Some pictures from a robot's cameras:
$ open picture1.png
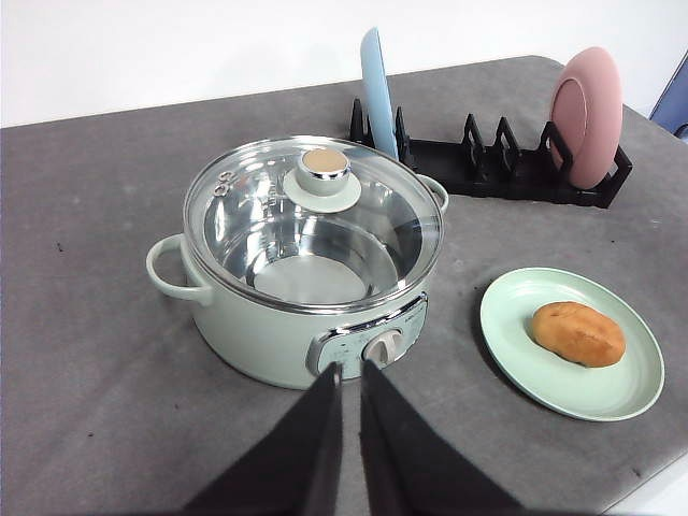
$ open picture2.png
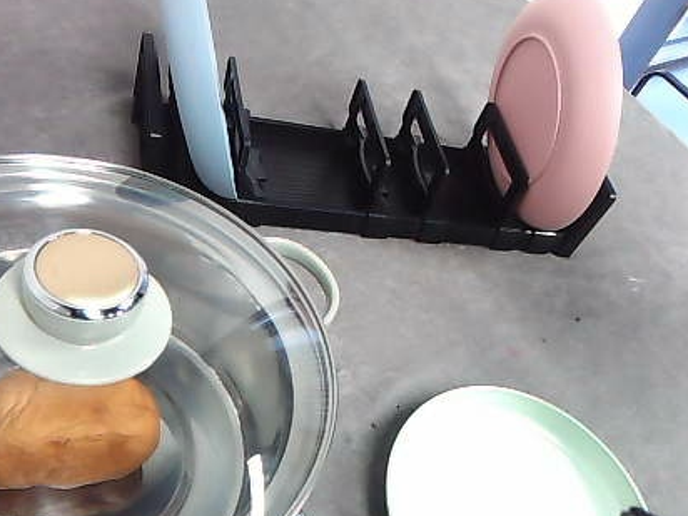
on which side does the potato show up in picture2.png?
Left
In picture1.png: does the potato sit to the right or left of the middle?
Right
